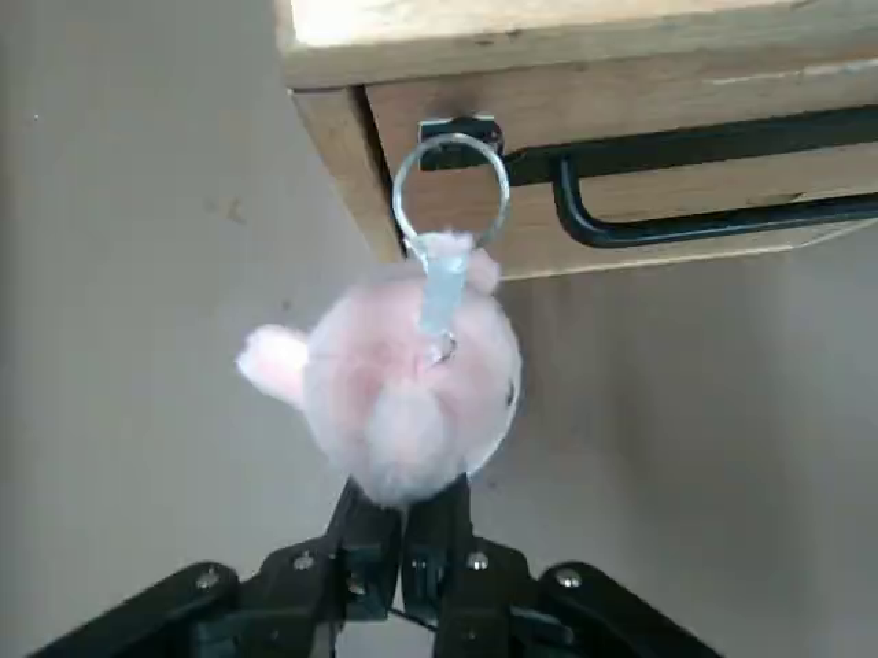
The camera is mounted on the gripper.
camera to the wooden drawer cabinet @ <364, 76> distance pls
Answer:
4.7 inches
